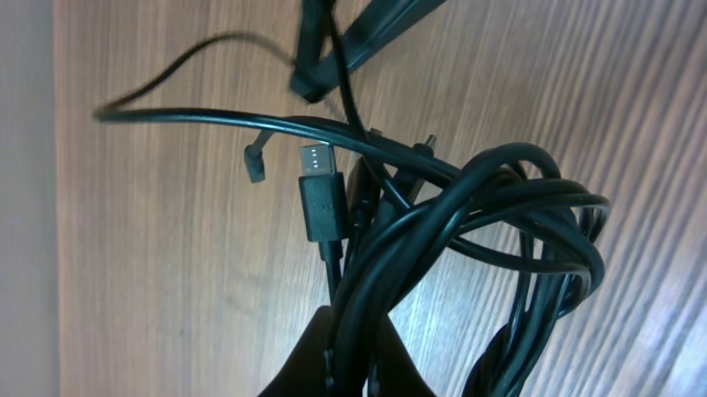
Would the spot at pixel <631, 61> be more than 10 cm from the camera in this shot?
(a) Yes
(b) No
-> (a) Yes
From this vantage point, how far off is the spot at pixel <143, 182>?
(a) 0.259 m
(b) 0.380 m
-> (b) 0.380 m
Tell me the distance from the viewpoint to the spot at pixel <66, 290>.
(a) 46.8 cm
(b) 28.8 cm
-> (a) 46.8 cm
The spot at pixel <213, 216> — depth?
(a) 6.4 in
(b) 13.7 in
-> (b) 13.7 in
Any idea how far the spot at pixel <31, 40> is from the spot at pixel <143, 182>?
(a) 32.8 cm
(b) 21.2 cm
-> (b) 21.2 cm
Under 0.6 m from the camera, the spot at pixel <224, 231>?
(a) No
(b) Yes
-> (b) Yes
